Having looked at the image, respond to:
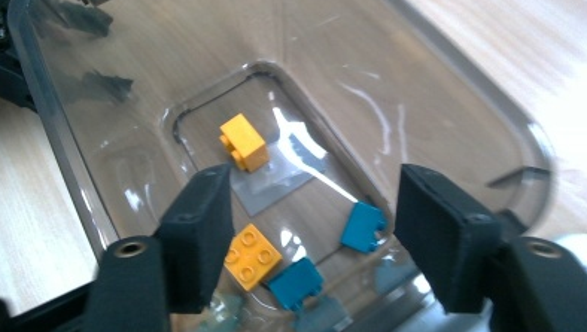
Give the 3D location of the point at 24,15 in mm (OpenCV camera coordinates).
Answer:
(-133, -74, 157)

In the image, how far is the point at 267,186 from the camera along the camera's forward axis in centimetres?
25.2

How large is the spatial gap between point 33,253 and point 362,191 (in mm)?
257

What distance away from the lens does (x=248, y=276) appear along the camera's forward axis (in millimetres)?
206

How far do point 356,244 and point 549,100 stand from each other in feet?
0.687

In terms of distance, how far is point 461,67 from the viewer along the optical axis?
134mm

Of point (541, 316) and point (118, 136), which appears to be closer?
point (541, 316)

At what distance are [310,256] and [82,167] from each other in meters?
0.158

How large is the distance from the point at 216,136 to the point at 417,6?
0.230 metres

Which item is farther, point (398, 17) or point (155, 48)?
point (155, 48)

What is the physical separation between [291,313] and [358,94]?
0.183 meters

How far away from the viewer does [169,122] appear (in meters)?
0.278

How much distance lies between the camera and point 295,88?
0.284 meters

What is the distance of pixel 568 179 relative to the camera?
247 millimetres

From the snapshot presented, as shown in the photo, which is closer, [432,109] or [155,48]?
[432,109]

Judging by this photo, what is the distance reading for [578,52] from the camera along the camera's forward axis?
0.288 meters

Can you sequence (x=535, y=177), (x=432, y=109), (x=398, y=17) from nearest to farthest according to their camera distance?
1. (x=535, y=177)
2. (x=398, y=17)
3. (x=432, y=109)

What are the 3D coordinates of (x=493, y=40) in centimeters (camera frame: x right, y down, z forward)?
(18.2, -11.4, 29.6)

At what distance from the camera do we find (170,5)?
1.076 feet

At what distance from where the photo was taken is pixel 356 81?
286 mm

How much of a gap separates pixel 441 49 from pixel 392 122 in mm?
134

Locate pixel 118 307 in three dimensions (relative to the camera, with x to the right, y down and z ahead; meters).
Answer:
(-0.030, 0.024, 0.054)

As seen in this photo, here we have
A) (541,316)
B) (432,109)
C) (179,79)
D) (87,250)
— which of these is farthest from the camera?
(179,79)
